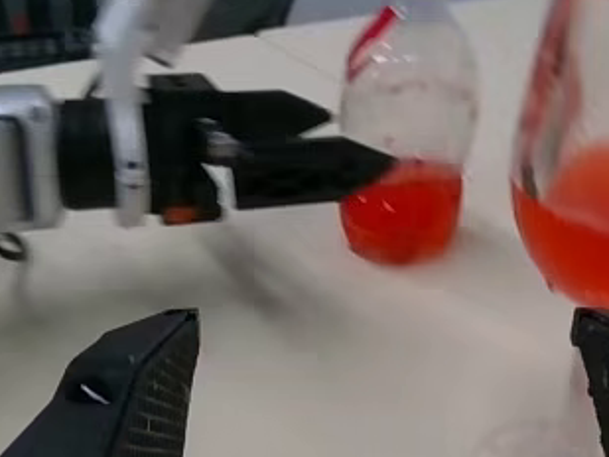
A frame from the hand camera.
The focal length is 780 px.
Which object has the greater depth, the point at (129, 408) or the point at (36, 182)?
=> point at (36, 182)
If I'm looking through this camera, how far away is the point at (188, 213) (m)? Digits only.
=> 0.335
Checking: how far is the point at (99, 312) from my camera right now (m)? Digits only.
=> 0.361
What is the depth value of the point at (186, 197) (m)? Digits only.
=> 0.331
